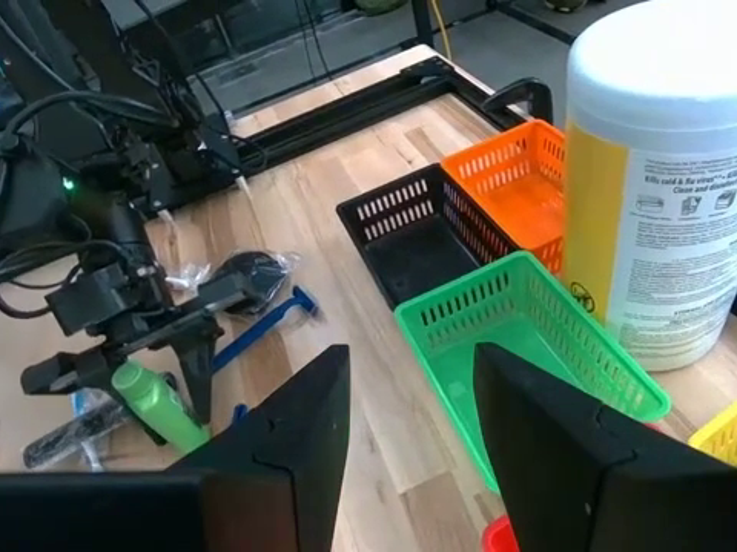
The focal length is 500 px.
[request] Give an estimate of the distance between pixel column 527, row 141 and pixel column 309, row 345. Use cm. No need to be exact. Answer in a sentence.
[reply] The vector from pixel column 527, row 141 to pixel column 309, row 345 has a length of 30 cm.
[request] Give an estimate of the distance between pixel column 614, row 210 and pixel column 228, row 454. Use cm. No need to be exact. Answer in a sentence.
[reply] The vector from pixel column 614, row 210 to pixel column 228, row 454 has a length of 26 cm.
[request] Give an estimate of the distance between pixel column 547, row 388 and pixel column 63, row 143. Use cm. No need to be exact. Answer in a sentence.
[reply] The vector from pixel column 547, row 388 to pixel column 63, row 143 has a length of 44 cm.
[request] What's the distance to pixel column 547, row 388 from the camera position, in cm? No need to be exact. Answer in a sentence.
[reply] Pixel column 547, row 388 sits 8 cm from the camera.
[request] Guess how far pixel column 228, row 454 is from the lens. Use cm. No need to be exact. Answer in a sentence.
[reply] Looking through the camera, pixel column 228, row 454 is about 6 cm away.
